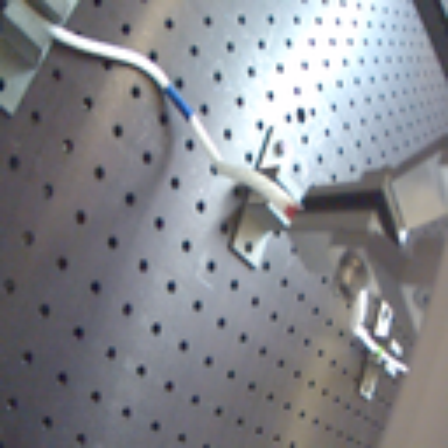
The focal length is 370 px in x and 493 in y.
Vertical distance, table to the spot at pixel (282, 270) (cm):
0
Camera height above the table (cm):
23
